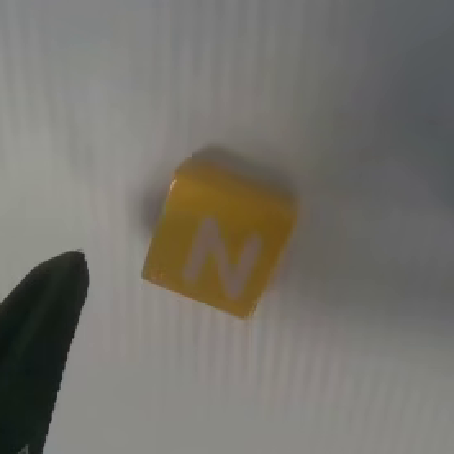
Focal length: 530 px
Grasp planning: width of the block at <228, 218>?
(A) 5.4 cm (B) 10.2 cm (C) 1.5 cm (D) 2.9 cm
(D) 2.9 cm
